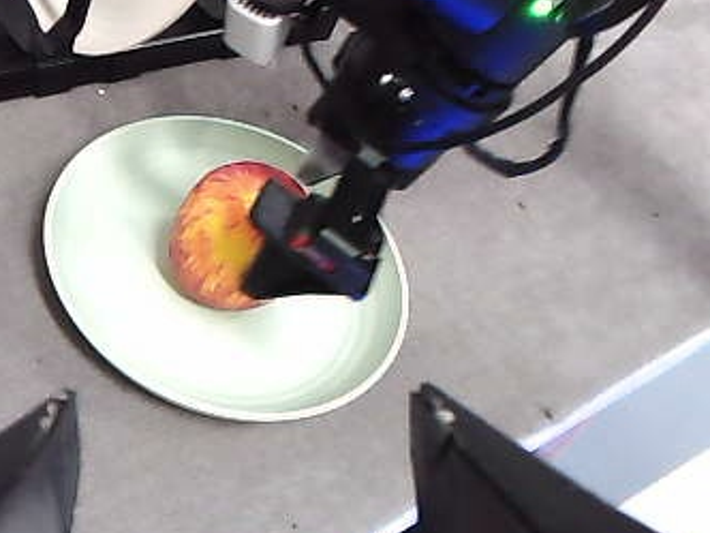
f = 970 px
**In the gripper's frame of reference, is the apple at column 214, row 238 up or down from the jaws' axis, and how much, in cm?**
It's 10.0 cm down in the gripper's frame.

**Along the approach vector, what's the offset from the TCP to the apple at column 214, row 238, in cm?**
Close to 33.3 cm.

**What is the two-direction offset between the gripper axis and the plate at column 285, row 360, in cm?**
Shift 1.9 cm right and 17.1 cm down.

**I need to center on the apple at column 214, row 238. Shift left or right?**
I'm going with left.

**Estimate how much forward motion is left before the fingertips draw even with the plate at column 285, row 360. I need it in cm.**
34.0 cm from the fingertips.

